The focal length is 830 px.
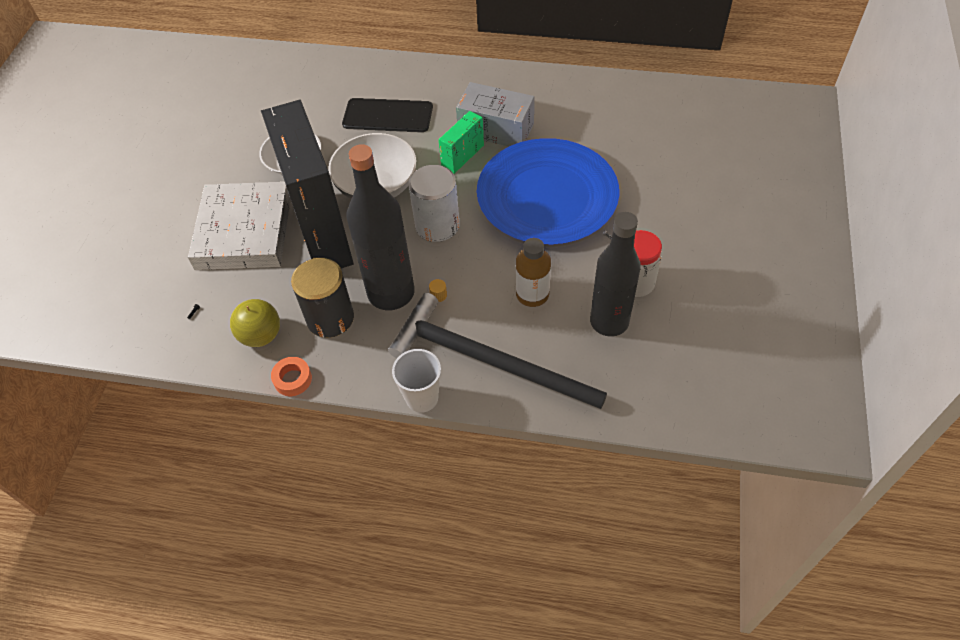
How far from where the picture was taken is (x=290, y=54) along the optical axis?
1637mm

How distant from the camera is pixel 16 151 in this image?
1514 millimetres

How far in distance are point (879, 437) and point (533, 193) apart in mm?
651

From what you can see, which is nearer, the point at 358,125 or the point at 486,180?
the point at 486,180

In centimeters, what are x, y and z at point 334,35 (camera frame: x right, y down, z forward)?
(-51.4, -100.6, 292.2)

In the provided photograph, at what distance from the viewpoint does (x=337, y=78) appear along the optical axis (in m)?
1.591

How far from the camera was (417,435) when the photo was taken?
2042 mm

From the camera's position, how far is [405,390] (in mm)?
1116

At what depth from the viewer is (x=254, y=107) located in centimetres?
155.5

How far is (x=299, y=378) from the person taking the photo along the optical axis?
1.200 m

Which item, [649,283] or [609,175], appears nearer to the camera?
[649,283]

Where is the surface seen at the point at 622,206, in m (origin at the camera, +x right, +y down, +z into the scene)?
(0.239, -0.190, 1.383)

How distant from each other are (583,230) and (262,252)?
0.515m

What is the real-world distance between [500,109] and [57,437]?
134.6cm

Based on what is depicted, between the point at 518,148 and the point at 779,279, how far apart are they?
19.25 inches

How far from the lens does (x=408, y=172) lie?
1421mm

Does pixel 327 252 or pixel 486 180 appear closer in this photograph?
pixel 327 252
